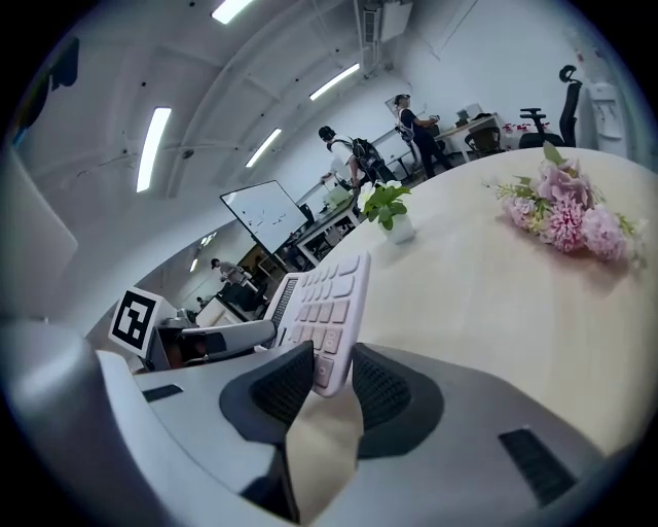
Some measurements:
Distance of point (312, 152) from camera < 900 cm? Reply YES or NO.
YES

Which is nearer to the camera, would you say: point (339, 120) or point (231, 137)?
point (231, 137)

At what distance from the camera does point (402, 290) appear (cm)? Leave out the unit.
24

